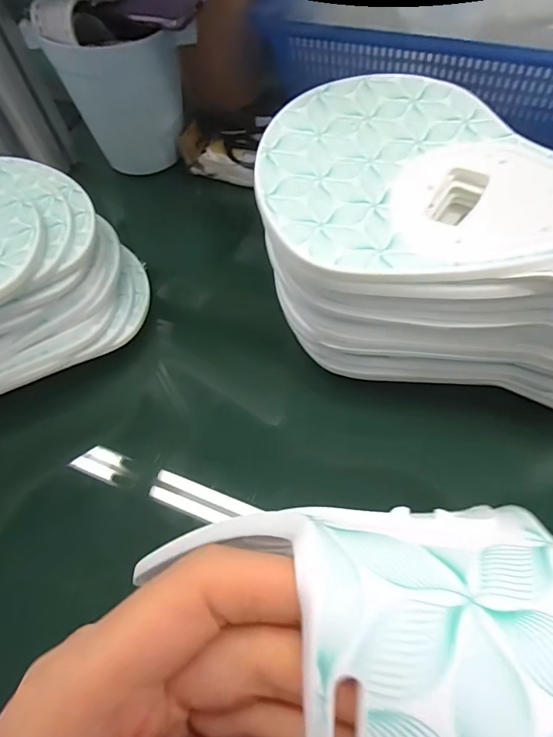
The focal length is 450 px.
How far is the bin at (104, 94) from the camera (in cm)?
49.9
